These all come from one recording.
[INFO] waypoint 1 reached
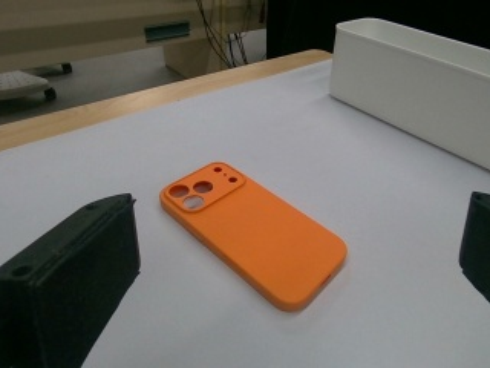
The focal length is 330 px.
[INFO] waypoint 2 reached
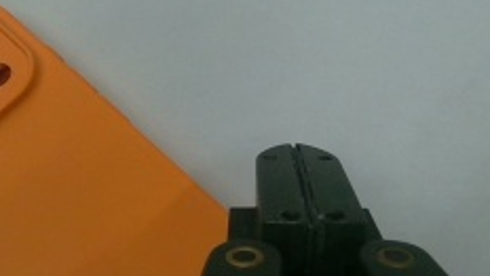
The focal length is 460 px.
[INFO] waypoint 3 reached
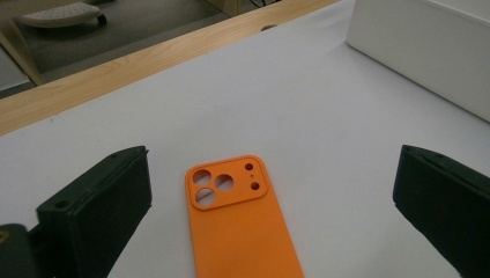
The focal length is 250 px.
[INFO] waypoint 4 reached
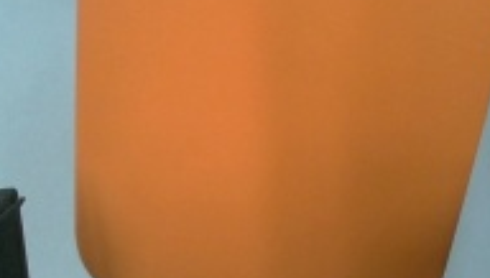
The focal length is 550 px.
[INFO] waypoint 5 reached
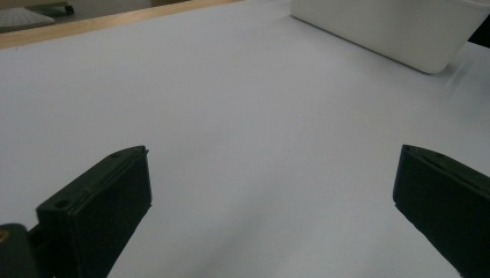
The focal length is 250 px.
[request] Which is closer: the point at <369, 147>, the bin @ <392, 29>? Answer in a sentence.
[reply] Of the point at <369, 147> and the bin @ <392, 29>, the one in front from the camera's view is the point at <369, 147>.
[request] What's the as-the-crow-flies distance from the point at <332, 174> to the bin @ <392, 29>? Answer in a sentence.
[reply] Going straight from the point at <332, 174> to the bin @ <392, 29> covers 26.4 cm.
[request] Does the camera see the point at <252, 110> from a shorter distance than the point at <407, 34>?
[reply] Yes
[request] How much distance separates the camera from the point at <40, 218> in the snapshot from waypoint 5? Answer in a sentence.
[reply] Along the camera's viewing axis, the point at <40, 218> in the snapshot from waypoint 5 is 5.4 cm out.
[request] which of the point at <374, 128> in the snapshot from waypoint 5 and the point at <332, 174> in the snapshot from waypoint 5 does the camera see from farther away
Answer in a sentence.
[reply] Comparing the point at <332, 174> in the snapshot from waypoint 5 and the point at <374, 128> in the snapshot from waypoint 5, the more distant object is the point at <374, 128> in the snapshot from waypoint 5.
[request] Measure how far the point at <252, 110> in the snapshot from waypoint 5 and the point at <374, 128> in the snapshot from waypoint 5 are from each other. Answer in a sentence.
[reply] The distance from the point at <252, 110> in the snapshot from waypoint 5 to the point at <374, 128> in the snapshot from waypoint 5 is 12.5 cm.
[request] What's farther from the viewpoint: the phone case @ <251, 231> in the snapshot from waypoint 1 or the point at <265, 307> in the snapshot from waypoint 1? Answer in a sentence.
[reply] Looking at the phone case @ <251, 231> in the snapshot from waypoint 1 and the point at <265, 307> in the snapshot from waypoint 1, the one further back is the phone case @ <251, 231> in the snapshot from waypoint 1.
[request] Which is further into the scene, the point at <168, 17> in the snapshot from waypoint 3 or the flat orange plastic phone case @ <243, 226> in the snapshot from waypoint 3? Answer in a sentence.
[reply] Between the point at <168, 17> in the snapshot from waypoint 3 and the flat orange plastic phone case @ <243, 226> in the snapshot from waypoint 3, the greater distance from the camera belongs to the point at <168, 17> in the snapshot from waypoint 3.
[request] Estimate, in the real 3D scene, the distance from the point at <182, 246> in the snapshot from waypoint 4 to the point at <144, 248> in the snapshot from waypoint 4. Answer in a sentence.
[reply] The vector from the point at <182, 246> in the snapshot from waypoint 4 to the point at <144, 248> in the snapshot from waypoint 4 has a length of 0.7 cm.
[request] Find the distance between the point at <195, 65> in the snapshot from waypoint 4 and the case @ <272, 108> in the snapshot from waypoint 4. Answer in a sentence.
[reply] The distance of the point at <195, 65> in the snapshot from waypoint 4 from the case @ <272, 108> in the snapshot from waypoint 4 is about 1.5 cm.
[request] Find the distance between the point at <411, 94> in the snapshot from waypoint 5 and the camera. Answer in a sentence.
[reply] The point at <411, 94> in the snapshot from waypoint 5 lies at roughly 30.7 cm from the camera.
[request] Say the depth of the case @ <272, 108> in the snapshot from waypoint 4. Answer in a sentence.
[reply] The camera sees the case @ <272, 108> in the snapshot from waypoint 4 at a depth of 9.6 cm.
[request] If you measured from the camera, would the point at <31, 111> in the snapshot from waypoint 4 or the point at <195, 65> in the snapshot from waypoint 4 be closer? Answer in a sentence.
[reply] Out of the point at <31, 111> in the snapshot from waypoint 4 and the point at <195, 65> in the snapshot from waypoint 4, closest to the camera is the point at <195, 65> in the snapshot from waypoint 4.
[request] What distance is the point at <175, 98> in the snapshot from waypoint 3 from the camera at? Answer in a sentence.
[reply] The range from the camera to the point at <175, 98> in the snapshot from waypoint 3 is 30.0 cm.
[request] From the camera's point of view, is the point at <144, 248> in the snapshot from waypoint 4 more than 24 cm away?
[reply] No
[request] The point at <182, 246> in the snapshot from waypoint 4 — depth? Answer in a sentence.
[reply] From the lens, the point at <182, 246> in the snapshot from waypoint 4 is about 10.2 cm away.
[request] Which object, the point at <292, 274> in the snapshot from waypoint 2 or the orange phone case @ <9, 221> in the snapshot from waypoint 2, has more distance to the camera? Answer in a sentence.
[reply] Of the point at <292, 274> in the snapshot from waypoint 2 and the orange phone case @ <9, 221> in the snapshot from waypoint 2, the one farther from the camera is the orange phone case @ <9, 221> in the snapshot from waypoint 2.
